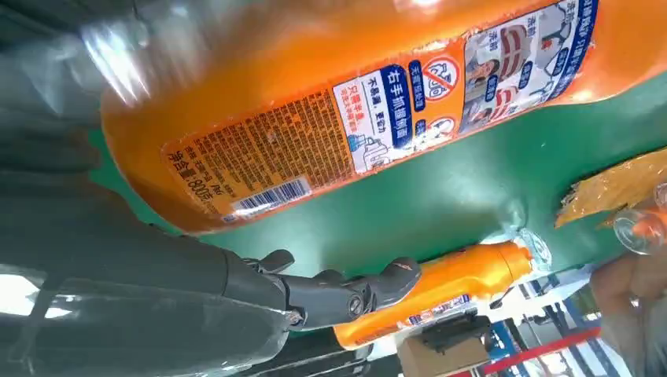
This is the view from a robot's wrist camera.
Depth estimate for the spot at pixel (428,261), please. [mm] 444 mm
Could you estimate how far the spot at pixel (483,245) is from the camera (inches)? 16.8 in
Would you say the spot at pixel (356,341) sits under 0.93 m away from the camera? yes
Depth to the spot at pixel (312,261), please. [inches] 14.3 in
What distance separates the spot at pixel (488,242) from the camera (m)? 0.453 m
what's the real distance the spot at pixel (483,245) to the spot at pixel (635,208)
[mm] 221 mm
